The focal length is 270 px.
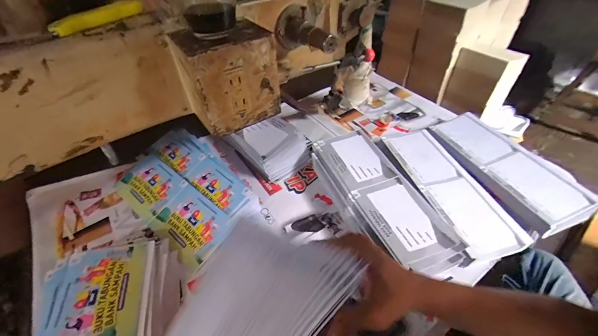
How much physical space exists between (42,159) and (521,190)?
2.625 feet

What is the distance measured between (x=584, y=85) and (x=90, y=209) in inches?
115.46

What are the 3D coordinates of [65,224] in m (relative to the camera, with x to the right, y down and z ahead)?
(-0.454, 0.110, 0.528)

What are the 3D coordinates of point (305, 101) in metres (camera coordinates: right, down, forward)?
(0.019, -0.200, 0.817)

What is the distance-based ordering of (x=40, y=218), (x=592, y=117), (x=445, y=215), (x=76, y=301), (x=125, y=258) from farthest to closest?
(x=592, y=117)
(x=40, y=218)
(x=445, y=215)
(x=125, y=258)
(x=76, y=301)

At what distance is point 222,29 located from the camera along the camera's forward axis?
13.80 inches

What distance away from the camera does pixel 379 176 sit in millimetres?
524

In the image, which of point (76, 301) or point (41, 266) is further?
point (41, 266)

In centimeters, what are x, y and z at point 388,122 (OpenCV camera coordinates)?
(24.2, -12.3, 73.7)

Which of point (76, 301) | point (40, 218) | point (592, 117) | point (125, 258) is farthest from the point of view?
point (592, 117)

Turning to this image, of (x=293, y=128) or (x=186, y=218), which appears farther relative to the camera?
(x=293, y=128)

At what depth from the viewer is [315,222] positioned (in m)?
0.514

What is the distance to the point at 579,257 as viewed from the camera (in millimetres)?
1147

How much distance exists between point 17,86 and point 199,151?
1.028 ft

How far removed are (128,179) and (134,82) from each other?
0.929ft

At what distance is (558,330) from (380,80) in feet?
2.542

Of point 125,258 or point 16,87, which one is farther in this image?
point 125,258

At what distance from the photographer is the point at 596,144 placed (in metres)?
1.898

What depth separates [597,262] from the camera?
1125mm

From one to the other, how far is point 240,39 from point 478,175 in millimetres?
520

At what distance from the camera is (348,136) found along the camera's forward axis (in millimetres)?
613

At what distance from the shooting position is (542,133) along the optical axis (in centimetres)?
194.2

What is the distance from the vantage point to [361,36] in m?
0.606
